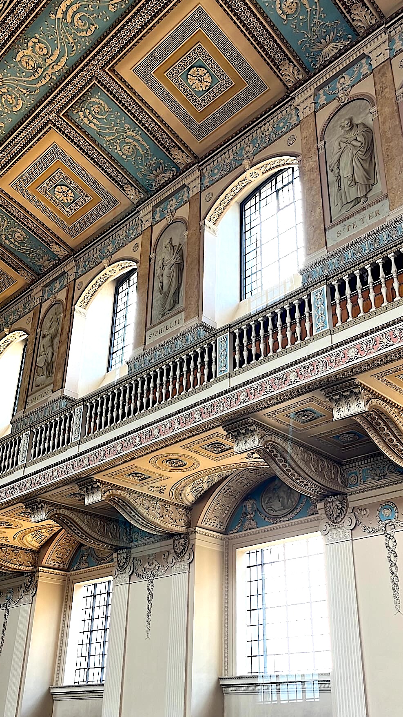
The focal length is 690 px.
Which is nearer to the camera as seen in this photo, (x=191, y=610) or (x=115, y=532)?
(x=191, y=610)

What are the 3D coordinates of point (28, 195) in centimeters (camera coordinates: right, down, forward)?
(-404, -381, 1628)

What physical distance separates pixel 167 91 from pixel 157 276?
368 cm

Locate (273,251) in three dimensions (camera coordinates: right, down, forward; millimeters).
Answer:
(1353, -1998, 13036)

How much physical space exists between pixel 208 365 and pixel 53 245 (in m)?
7.78

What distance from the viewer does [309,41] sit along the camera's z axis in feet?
41.0

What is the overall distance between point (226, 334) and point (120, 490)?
3908 mm

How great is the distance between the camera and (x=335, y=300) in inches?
368

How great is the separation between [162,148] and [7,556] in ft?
34.3

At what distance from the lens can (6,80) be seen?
45.9ft

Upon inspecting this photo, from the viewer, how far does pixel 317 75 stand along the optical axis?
12544mm

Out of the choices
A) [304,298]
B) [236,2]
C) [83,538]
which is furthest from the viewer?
[83,538]

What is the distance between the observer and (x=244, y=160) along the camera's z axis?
1340 cm

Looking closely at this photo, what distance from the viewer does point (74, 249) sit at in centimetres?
1706

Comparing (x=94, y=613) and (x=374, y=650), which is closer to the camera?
(x=374, y=650)

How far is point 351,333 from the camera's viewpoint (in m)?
8.83

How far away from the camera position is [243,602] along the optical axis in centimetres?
1282

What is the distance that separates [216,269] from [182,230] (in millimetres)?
1391

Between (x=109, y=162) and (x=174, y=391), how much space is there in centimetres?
636

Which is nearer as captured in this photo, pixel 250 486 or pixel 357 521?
pixel 357 521

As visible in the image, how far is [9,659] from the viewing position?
661 inches

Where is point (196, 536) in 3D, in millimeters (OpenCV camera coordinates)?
(-97, 3393, 13086)

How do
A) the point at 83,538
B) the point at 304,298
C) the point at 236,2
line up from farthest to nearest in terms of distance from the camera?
the point at 83,538
the point at 236,2
the point at 304,298
